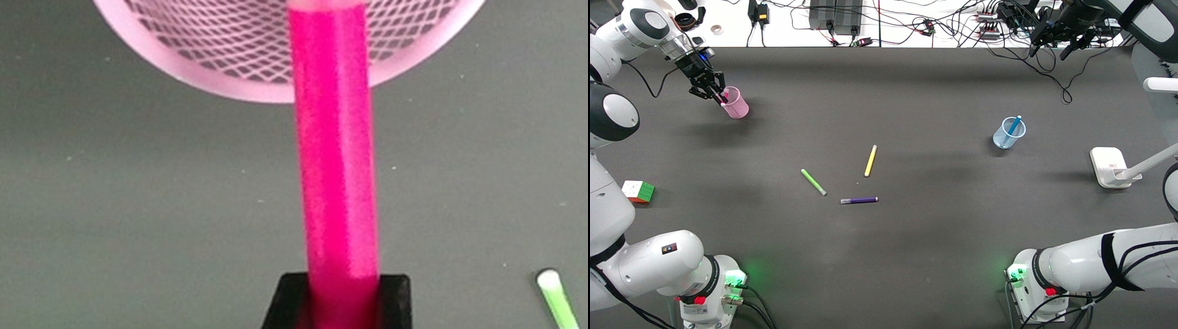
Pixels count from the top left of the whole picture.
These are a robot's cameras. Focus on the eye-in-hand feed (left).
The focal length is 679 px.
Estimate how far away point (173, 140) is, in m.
0.299
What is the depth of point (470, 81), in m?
0.324
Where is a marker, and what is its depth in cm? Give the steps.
Location: (334, 151)
Endpoints: (296, 113), (371, 109)
Span in the image = √((371 - 296)² + (113 - 109)²) = 75 px
True span ≈ 1.5 cm
Distance = focal length × true span / span in the image = 679 × 1.5 / 75 = 13.6 cm
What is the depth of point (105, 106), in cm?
27.4
